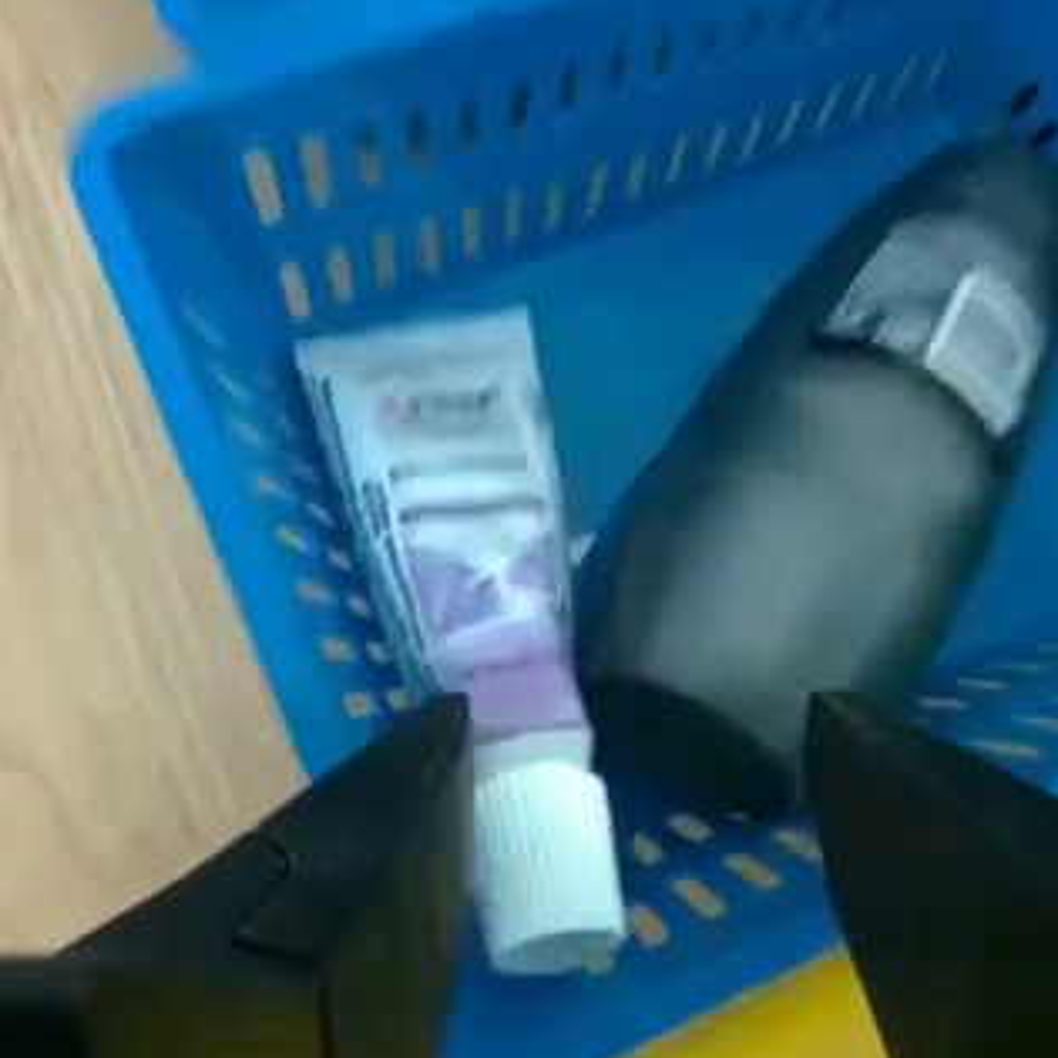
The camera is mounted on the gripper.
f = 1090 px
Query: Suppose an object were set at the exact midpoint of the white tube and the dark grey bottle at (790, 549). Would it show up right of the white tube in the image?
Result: yes
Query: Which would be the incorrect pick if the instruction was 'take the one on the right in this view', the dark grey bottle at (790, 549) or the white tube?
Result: the white tube
